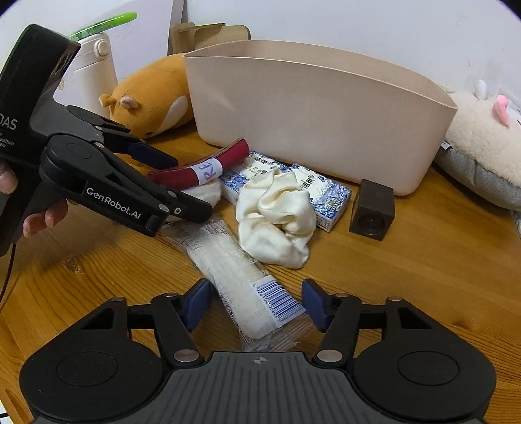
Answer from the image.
Q: Which has fewer pixel columns between it and the image's left edge: the small dark cube near column 373, row 208 or the cream scrunchie?
A: the cream scrunchie
Q: If the cream scrunchie's image x-coordinate (increasing rightward) were mistakenly reported using the small dark cube near column 373, row 208's, would the value be too small or too large?
A: too large
